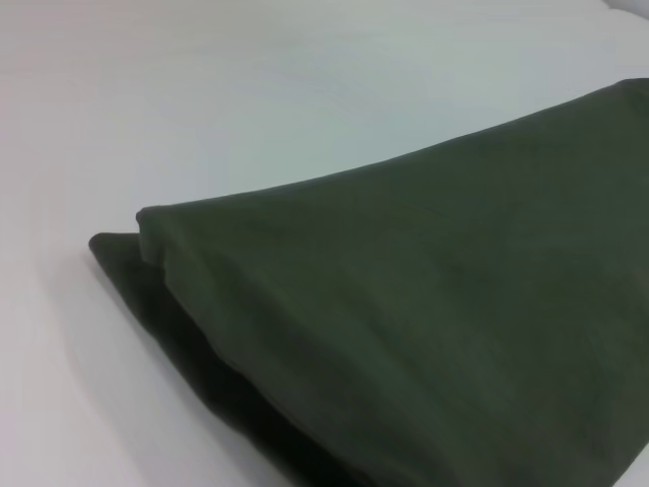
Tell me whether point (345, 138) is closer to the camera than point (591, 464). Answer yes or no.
no
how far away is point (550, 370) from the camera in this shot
27.5 cm
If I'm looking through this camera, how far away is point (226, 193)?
36.1 cm
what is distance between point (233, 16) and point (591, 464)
48.5 cm
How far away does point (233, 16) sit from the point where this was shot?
57.8 cm
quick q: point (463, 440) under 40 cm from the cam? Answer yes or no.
yes
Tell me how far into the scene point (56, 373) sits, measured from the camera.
24.5 cm
